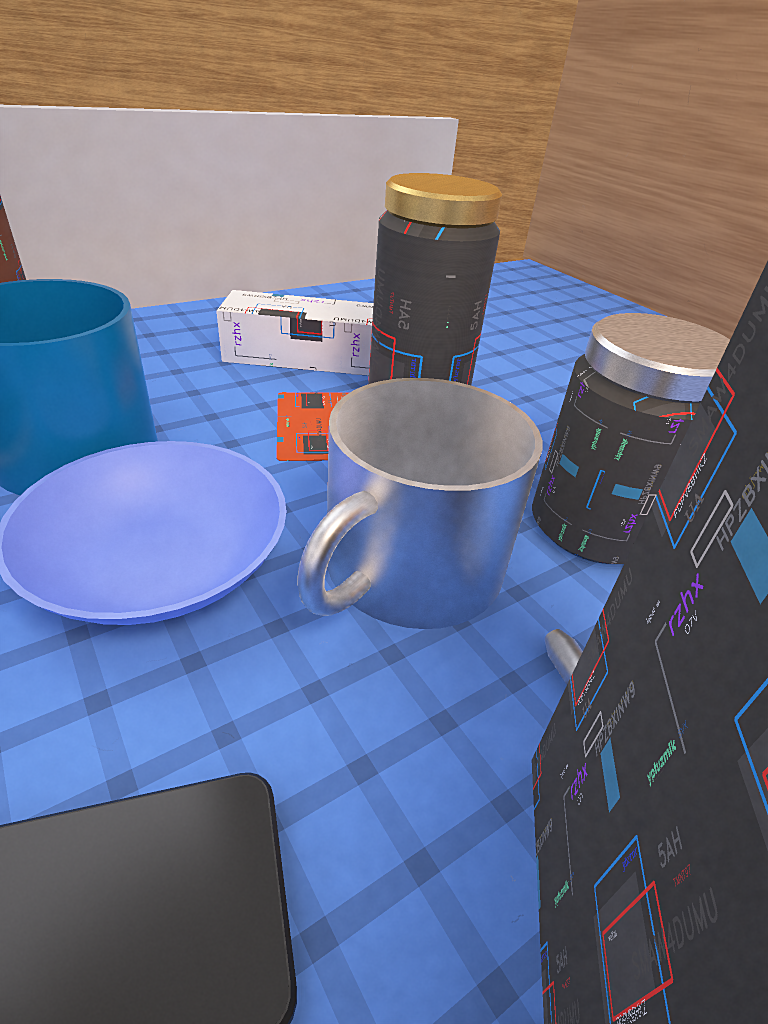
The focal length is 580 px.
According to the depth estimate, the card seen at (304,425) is 38 cm from the camera.
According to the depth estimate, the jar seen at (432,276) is 31 cm from the camera.
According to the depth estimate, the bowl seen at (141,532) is 28 cm from the camera.
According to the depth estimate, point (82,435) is 29 cm from the camera.
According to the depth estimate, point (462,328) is 33 cm from the camera.
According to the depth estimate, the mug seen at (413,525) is 22 cm from the camera.
